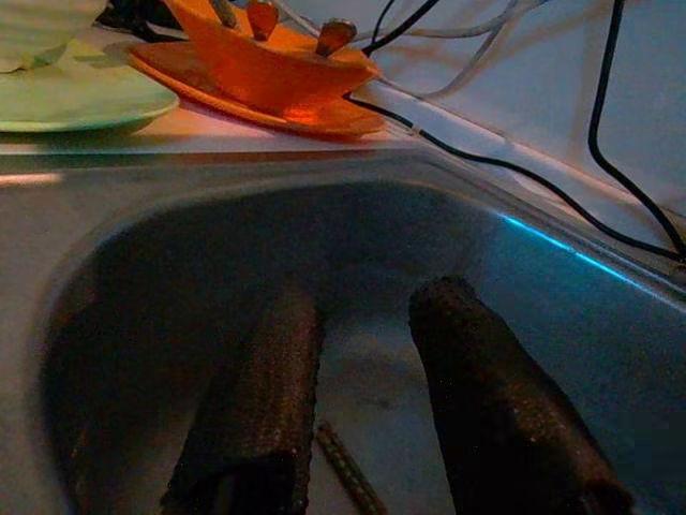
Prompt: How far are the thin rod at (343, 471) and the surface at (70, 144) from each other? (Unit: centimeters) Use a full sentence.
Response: The vector from the thin rod at (343, 471) to the surface at (70, 144) has a length of 26.7 cm.

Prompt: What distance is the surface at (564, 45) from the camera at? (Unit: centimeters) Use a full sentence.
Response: The surface at (564, 45) has a depth from the camera of 39.1 cm.

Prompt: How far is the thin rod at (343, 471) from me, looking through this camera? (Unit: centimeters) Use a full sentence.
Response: Along the camera's viewing axis, the thin rod at (343, 471) is 30.8 cm out.

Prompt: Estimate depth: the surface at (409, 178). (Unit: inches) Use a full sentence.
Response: In camera coordinates, the surface at (409, 178) has a depth of 13.7 in.

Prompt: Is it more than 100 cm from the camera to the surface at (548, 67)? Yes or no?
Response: no

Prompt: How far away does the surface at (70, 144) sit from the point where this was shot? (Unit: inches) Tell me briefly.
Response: The depth of the surface at (70, 144) is 7.6 in.

